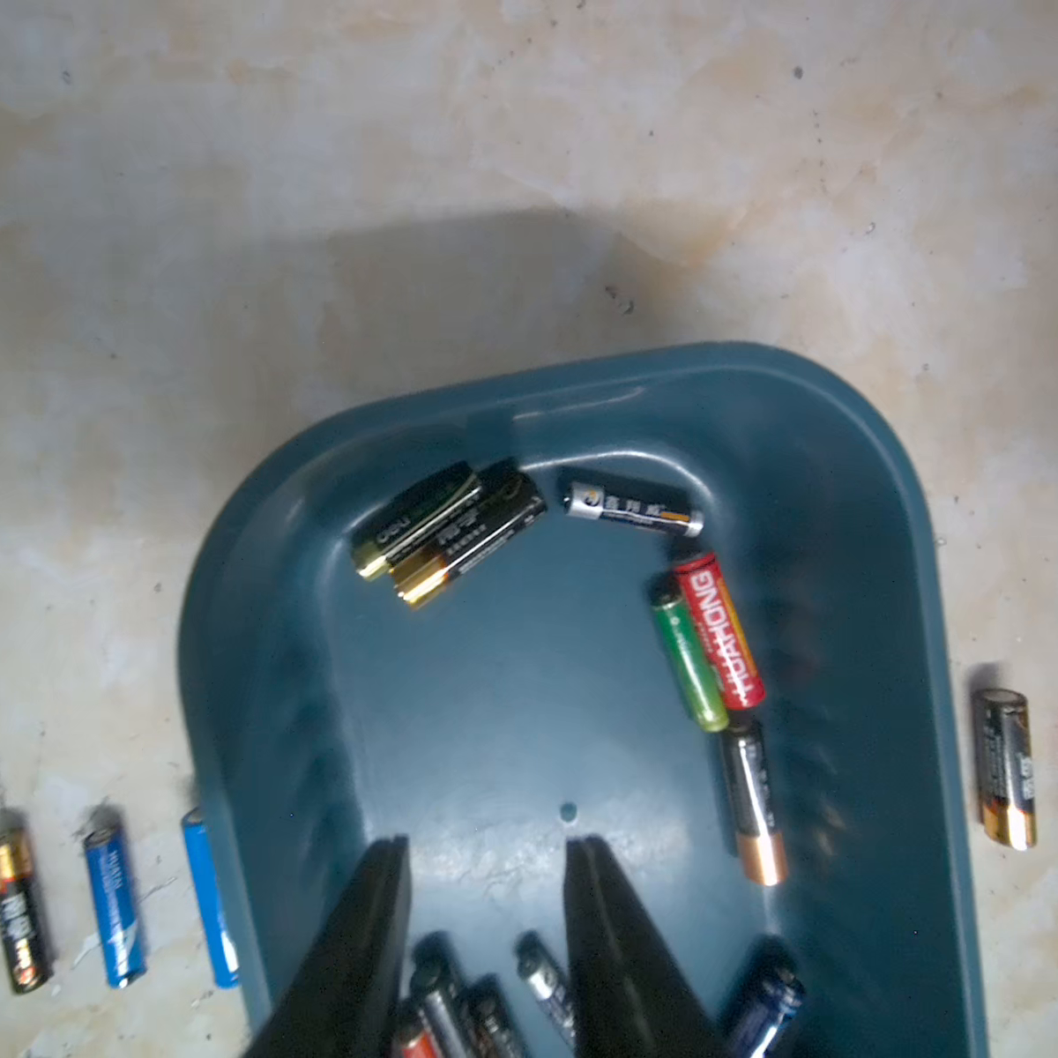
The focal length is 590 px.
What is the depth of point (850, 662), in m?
0.157
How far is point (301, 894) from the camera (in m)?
0.145
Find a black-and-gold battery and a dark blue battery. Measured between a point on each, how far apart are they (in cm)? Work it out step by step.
Black-and-gold battery: at (9, 865), depth ≈ 17.0 cm
Dark blue battery: at (103, 846), depth ≈ 17.2 cm
Difference in the image plane ≈ 2.6 cm
Depth difference = 17.2 − 17.0 = 0.2 cm
Straight-line distance = √(difference in the image plane² + depth difference²) = √(2.6² + 0.2²) = 2.6 cm
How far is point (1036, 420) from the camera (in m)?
0.207
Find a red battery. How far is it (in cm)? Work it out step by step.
Pixel: (696, 575)
Opposite edges: (692, 559), (751, 708)
Apparent size = √((751 − 692)² + (708 − 559)²) = 160 px
Real size ≈ 4.9 cm
Distance = focal length × real size ÷ apparent size = 590 × 4.9 ÷ 160 = 18.1 cm
